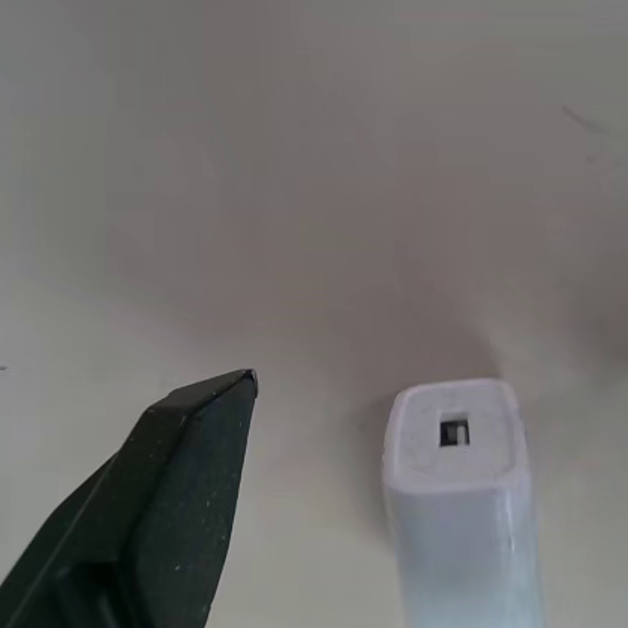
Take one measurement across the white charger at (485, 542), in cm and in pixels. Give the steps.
Real size: about 2.2 cm
Opposite edges: (395, 551), (537, 538)
Size in pixels = sqrt((537 - 395)^2 + (551 - 538)^2) = 143 px
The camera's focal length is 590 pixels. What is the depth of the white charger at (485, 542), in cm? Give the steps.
Distance from the camera = focal length * real size / size in pixels = 590 * 2.2 / 143 = 9.1 cm
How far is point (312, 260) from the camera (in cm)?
10.0
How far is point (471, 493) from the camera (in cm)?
8.5
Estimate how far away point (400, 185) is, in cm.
9.4
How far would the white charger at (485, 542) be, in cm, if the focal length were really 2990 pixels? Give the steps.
Distance from the camera = focal length * real size / size in pixels = 2990 * 2.2 / 143 = 46.0 cm
